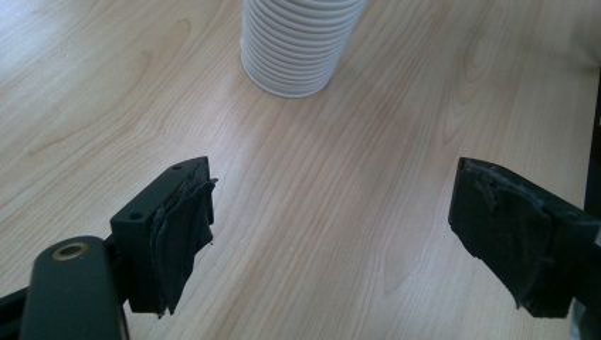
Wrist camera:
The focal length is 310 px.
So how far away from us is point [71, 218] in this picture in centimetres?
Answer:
17.0
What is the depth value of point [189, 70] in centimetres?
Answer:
22.1
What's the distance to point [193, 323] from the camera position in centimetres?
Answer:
16.3
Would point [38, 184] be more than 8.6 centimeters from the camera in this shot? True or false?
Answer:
True
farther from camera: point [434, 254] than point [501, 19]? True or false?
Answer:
False
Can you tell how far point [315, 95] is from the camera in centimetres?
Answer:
23.5
